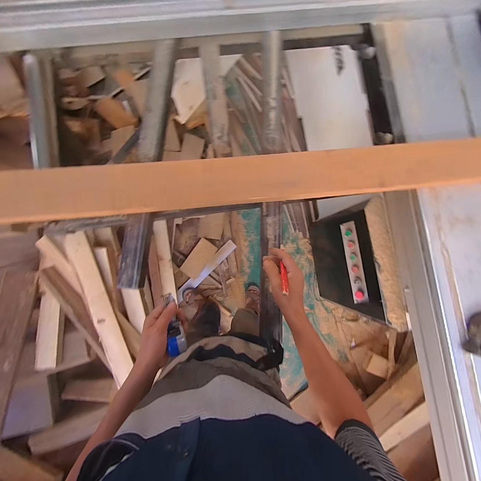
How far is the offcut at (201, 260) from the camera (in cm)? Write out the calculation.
Edges: (211, 242), (186, 276)
Actual size ~ 25.7 cm
Size in pixels = sqrt((211 - 186)**2 + (276 - 242)**2) = 42 px
Focal length ~ 210 px
Depth = focal length * actual size / size in pixels = 210 * 25.7 / 42 = 128.5 cm
